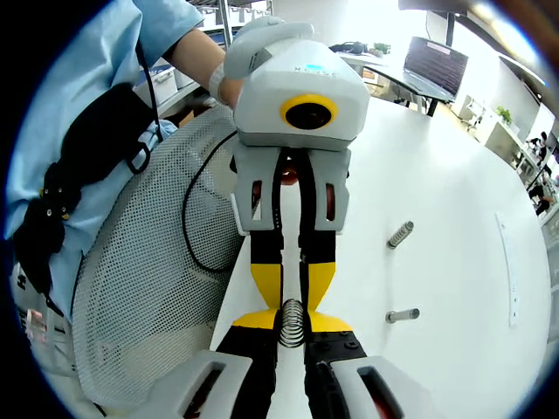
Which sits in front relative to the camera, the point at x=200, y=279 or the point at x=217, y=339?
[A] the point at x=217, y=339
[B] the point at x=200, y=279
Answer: A
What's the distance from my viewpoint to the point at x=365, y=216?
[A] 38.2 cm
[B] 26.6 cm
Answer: B
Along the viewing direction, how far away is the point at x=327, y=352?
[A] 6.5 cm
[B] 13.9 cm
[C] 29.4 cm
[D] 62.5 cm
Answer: A
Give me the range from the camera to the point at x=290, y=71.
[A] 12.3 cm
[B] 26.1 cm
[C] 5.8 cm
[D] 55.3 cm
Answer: C
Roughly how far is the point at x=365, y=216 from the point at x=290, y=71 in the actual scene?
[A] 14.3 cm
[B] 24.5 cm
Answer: B
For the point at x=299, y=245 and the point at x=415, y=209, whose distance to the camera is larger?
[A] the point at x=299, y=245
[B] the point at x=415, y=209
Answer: B
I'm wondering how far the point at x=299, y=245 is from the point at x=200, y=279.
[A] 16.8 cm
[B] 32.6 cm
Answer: A
